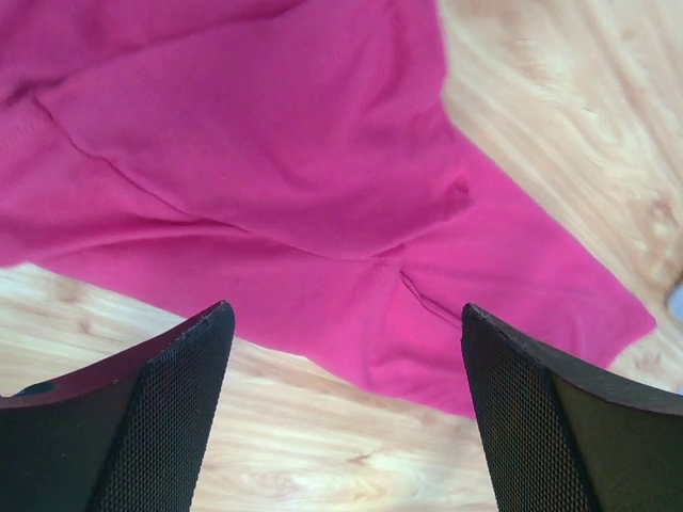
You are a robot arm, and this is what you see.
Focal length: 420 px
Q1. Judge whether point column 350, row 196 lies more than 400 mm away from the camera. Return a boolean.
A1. false

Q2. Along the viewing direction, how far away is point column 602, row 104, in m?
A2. Around 0.317 m.

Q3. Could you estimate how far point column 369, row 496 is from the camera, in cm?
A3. I'd estimate 41.0 cm.

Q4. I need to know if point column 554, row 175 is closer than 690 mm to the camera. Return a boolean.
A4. true

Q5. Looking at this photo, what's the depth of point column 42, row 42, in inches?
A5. 6.2 in, roughly.

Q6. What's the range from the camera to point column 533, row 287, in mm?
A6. Around 374 mm.

